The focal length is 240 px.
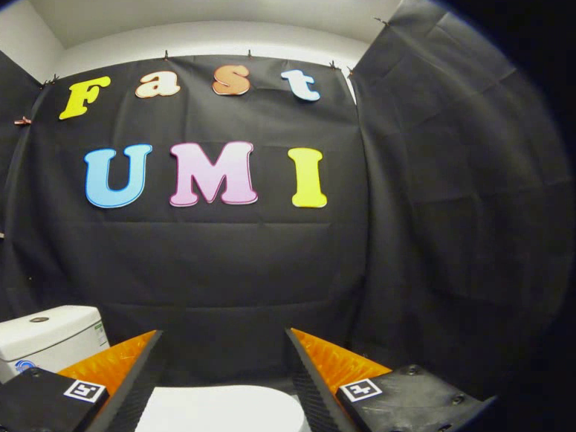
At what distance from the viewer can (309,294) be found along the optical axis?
0.946 metres

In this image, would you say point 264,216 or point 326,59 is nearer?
point 264,216

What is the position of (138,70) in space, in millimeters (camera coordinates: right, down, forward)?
(-741, -971, 928)

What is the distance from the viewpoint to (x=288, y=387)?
0.838 metres

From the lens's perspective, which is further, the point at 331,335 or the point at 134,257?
the point at 331,335

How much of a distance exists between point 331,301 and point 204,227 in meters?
0.634

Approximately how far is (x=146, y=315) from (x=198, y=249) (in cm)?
36.8

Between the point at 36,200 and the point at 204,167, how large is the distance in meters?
0.837

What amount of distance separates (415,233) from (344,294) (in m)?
0.424

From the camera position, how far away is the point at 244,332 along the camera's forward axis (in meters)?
0.837

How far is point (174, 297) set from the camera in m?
0.780

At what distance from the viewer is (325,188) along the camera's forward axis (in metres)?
1.052

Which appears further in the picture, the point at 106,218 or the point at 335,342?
the point at 335,342

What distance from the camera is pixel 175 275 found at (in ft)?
2.613

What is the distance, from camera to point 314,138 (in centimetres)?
109.0

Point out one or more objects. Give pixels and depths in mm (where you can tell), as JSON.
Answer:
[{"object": "round flush button", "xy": [39, 320], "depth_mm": 248}, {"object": "black cloth wall", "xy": [207, 282], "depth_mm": 827}, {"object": "toilet lid", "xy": [213, 422]}]

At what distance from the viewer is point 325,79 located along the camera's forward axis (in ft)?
3.973

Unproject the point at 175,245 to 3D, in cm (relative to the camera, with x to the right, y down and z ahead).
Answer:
(-40.8, 12.4, 81.8)
